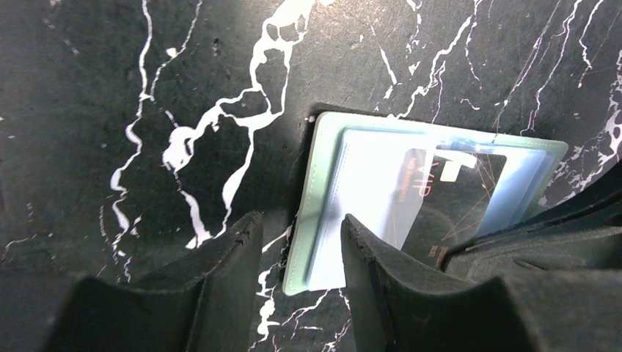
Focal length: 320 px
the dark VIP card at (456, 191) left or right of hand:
Right.
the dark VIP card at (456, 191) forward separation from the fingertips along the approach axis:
0.9 in.
